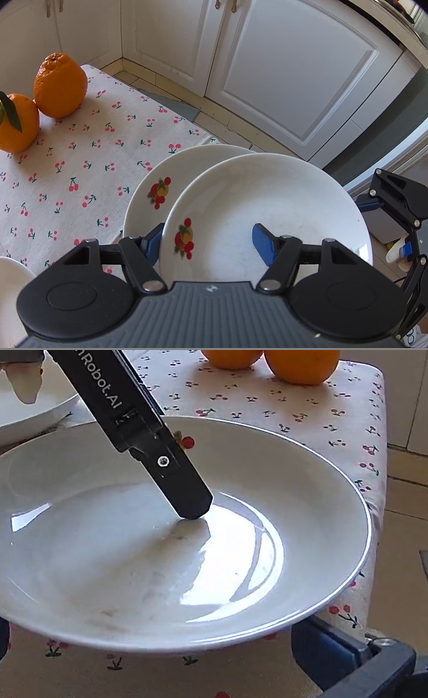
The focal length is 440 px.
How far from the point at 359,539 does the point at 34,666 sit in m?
0.153

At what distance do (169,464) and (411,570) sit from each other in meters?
0.996

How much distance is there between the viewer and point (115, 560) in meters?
0.163

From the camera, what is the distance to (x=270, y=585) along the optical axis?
15.2 cm

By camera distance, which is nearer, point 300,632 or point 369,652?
point 369,652

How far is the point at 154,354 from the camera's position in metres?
0.511

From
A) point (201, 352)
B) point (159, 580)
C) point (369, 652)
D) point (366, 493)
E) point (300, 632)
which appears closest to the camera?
point (369, 652)

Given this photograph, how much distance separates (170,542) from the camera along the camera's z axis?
17.1 centimetres

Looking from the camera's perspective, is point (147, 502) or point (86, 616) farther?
point (147, 502)

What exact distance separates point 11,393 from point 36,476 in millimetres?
296

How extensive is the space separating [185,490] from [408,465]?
125.4 cm

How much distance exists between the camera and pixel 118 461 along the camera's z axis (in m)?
0.199

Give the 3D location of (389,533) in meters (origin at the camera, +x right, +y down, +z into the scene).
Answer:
(0.467, 0.028, 1.114)

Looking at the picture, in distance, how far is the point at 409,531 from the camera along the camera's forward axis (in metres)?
1.119

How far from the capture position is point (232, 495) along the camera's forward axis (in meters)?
0.197

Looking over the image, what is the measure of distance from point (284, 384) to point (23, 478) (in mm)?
340

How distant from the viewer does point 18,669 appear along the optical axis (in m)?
0.187

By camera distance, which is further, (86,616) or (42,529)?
(42,529)

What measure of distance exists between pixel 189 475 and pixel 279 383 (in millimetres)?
326

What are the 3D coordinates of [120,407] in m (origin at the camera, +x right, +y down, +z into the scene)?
(-0.035, -0.044, 0.161)

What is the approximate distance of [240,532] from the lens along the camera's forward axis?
17.7cm

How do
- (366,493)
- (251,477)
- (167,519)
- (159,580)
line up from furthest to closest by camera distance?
(366,493) > (251,477) > (167,519) > (159,580)

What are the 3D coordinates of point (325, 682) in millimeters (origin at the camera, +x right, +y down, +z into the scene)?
(31, 42, 112)
